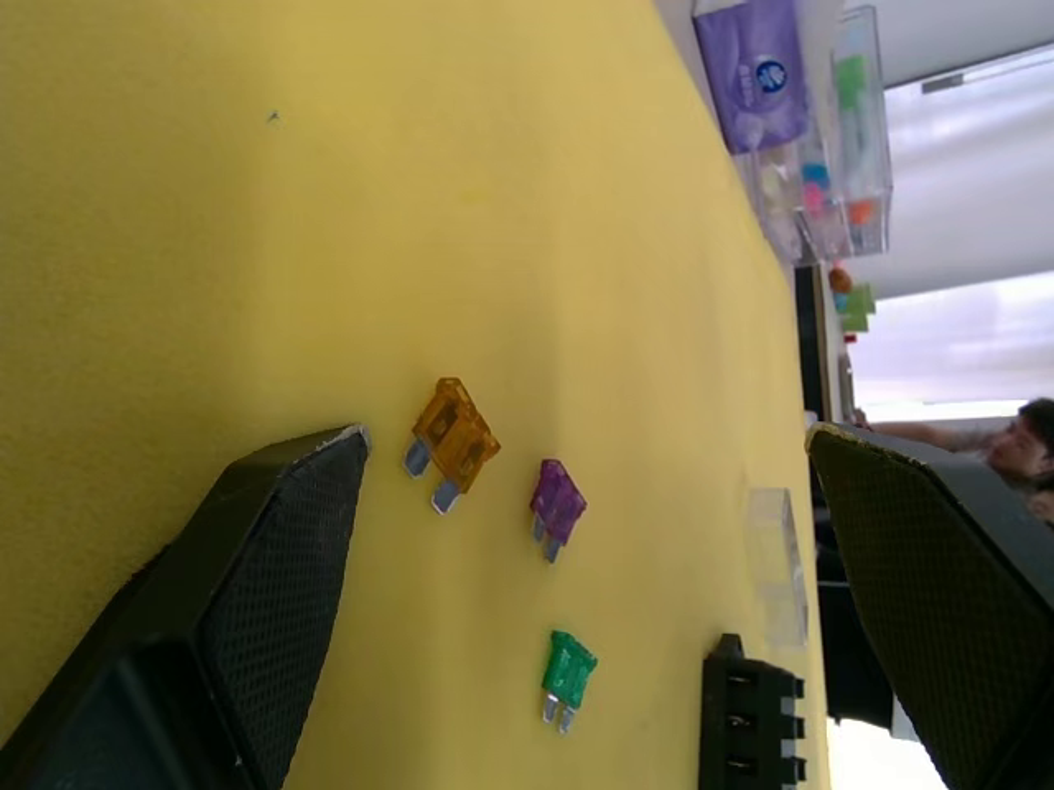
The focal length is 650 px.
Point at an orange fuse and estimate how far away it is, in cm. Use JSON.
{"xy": [450, 440], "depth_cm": 11.6}
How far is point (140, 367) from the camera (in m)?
0.070
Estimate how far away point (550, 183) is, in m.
0.169
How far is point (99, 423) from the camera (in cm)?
6.6
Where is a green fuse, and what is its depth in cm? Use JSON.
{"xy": [568, 673], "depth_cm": 14.6}
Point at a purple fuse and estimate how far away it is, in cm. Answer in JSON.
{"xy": [559, 502], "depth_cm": 14.9}
